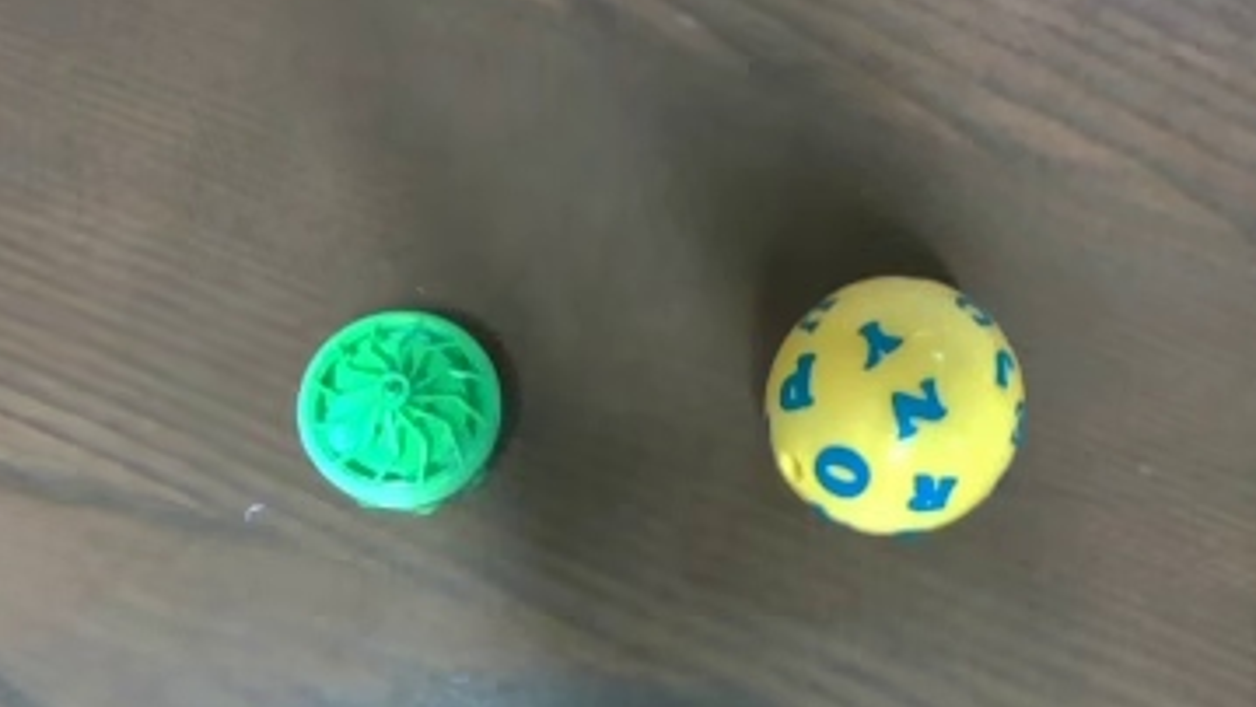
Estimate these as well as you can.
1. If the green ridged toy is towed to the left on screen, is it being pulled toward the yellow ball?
No
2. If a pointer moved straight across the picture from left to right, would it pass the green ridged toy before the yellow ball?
Yes
